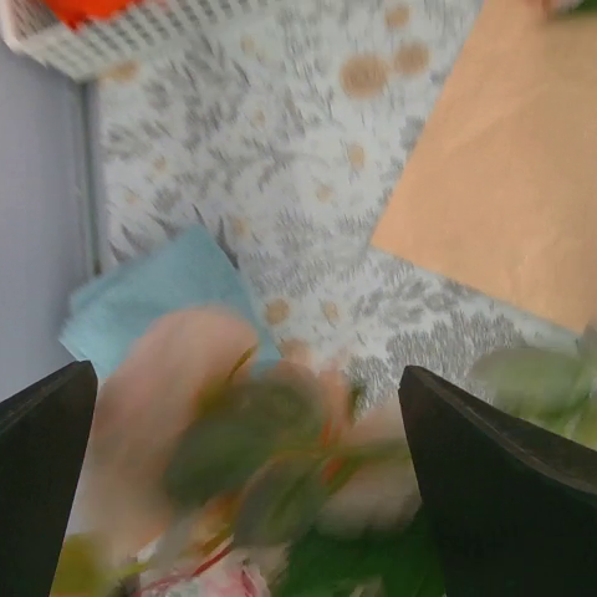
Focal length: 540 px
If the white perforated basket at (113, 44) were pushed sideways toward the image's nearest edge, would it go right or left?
left

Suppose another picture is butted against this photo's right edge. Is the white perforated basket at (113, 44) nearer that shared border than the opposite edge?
no

